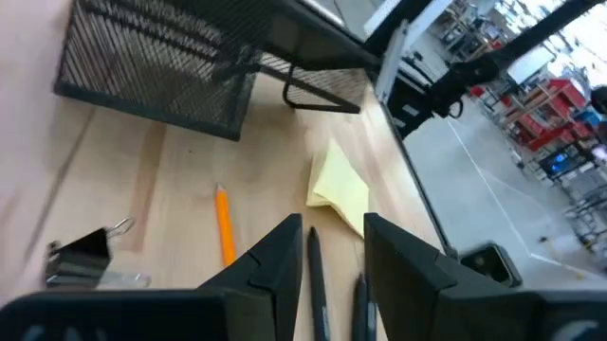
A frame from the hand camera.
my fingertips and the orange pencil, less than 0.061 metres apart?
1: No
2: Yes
1: No
